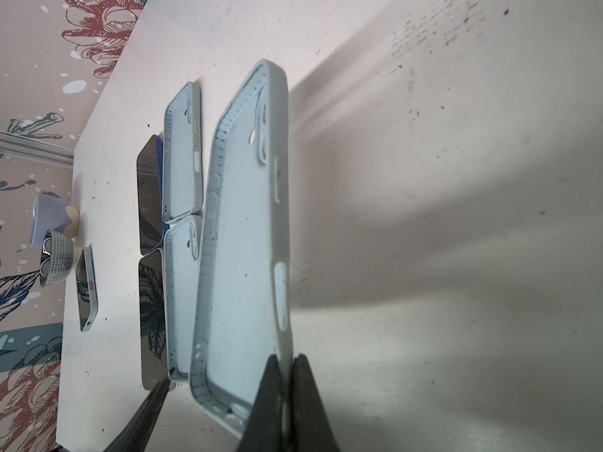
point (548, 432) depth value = 0.104m.
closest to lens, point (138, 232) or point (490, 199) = Point (490, 199).
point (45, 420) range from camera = 0.573m.
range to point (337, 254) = 0.164m.
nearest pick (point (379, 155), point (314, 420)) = Point (314, 420).
